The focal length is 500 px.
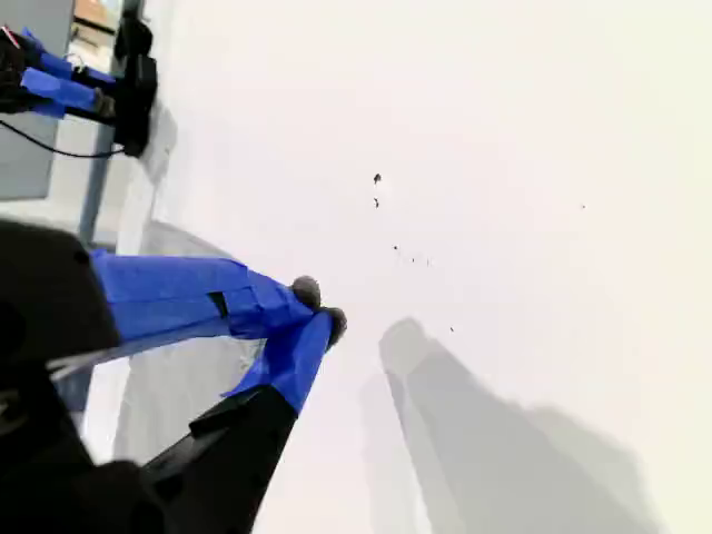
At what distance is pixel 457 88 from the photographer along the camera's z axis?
0.463 ft

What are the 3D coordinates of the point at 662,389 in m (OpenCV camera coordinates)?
(0.055, 0.023, 0.092)

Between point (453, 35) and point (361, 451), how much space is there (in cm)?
12.8

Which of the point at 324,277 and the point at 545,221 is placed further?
the point at 324,277

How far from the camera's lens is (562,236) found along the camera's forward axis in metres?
0.111

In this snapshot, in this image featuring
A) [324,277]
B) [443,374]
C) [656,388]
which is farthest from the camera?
[324,277]

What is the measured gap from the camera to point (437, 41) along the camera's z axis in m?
0.150

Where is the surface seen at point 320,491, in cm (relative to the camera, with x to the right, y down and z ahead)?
(-1.3, 7.6, 17.1)

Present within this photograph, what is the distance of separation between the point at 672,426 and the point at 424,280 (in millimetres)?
69

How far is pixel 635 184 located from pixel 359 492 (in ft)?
0.380

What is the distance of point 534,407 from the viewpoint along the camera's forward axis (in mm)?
112

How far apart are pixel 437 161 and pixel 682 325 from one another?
0.251 feet

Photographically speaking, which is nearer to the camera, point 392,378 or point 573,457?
point 573,457

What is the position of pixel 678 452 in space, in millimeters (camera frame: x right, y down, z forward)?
(56, 33, 89)

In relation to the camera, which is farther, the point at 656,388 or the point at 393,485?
the point at 393,485

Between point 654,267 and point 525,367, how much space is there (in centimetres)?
3.5

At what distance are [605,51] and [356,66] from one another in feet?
0.323

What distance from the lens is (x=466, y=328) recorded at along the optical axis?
129 mm

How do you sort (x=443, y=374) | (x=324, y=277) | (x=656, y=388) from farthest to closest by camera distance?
(x=324, y=277), (x=443, y=374), (x=656, y=388)

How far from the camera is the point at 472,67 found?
0.451ft

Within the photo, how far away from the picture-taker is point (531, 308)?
0.377ft

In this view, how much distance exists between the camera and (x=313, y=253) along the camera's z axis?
195 millimetres

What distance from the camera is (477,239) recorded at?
130 millimetres
